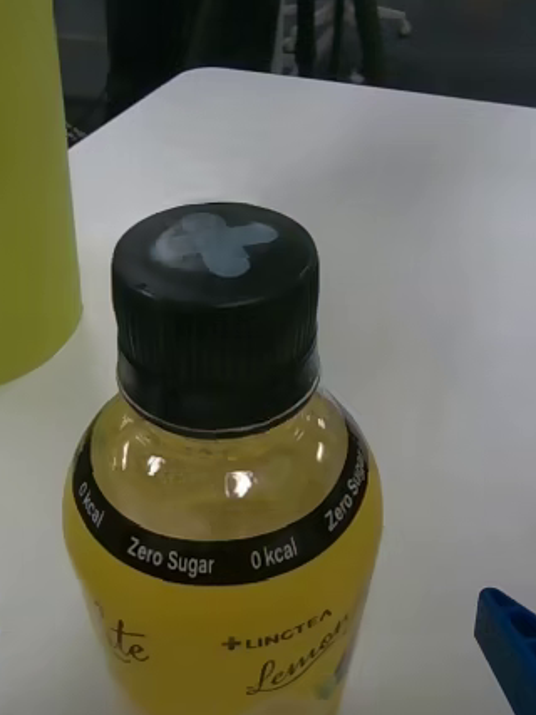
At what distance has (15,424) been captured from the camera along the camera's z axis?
353 mm

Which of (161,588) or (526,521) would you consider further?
(526,521)

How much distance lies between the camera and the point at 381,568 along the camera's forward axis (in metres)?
0.288

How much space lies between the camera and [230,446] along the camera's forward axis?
0.100 m

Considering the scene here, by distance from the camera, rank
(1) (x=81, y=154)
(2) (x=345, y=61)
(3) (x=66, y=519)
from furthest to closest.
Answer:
1. (2) (x=345, y=61)
2. (1) (x=81, y=154)
3. (3) (x=66, y=519)

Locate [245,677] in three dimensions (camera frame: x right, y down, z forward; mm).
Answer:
(-4, 59, 115)

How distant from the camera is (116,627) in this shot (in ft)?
0.372

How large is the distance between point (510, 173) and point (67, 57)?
3.220m

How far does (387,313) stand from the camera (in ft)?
1.450

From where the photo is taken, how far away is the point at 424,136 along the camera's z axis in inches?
26.76

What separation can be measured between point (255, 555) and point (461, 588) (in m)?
0.211

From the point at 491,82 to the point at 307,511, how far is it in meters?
3.551

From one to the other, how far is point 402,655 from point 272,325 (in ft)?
0.705

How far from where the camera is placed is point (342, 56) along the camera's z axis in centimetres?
302.7

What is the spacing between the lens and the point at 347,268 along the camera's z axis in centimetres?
48.4

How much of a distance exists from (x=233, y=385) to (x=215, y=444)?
0.012 m

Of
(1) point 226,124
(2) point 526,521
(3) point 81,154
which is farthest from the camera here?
(1) point 226,124

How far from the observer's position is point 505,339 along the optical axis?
0.423 m

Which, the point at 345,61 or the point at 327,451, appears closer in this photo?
the point at 327,451

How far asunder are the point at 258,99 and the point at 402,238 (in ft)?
1.072

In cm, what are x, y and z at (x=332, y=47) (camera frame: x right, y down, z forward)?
(25.5, -123.3, 276.7)

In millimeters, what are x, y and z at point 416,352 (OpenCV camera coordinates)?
(91, -2, 410)

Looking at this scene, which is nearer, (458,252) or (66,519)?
(66,519)
